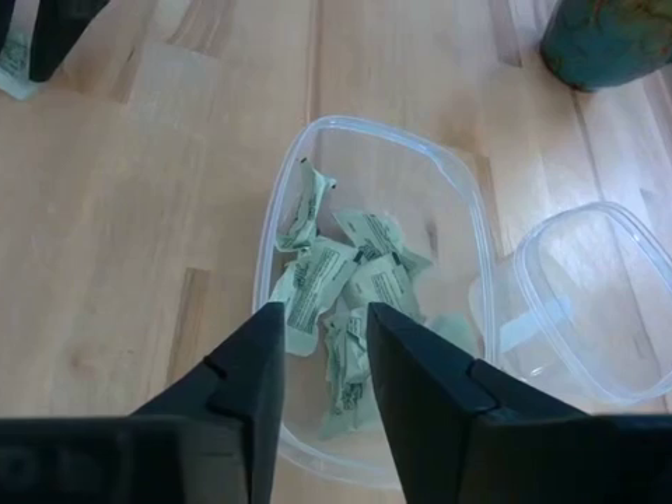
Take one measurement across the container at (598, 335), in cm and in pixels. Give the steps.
True size ≈ 8.5 cm
Opposite edges: (519, 243), (666, 391)
Apparent size = √((666 - 519)² + (391 - 243)²) = 209 px
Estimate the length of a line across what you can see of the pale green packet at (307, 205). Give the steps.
True size ≈ 3.7 cm
Opposite edges: (294, 249), (318, 173)
Apparent size = √((318 - 294)² + (249 - 173)²) = 80 px
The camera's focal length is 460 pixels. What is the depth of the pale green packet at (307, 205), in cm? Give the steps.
Depth = focal length · true size / apparent size = 460 · 3.7 / 80 = 21.3 cm
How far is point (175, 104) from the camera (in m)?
0.236
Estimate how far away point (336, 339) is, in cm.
19.7
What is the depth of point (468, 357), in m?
0.078
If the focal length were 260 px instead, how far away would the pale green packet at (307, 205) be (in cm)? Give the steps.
Depth = focal length · true size / apparent size = 260 · 3.7 / 80 = 12.0 cm
